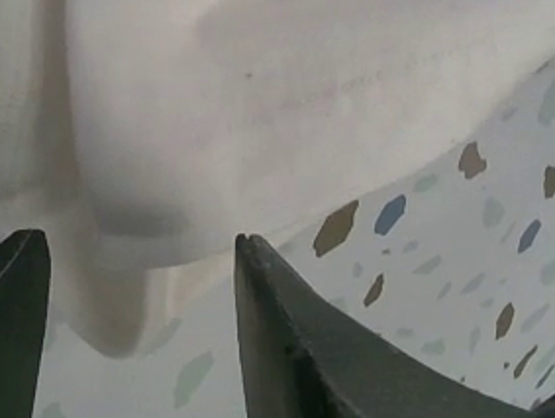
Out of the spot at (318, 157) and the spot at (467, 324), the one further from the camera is the spot at (467, 324).
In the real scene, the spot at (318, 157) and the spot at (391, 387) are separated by 0.110 m, point to point.
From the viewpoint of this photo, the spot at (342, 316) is 0.104 m away.
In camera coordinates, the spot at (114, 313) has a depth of 0.193 m.
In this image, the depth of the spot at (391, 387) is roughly 0.081 m.
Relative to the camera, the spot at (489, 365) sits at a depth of 0.379 m.
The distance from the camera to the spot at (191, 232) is 0.172 m.
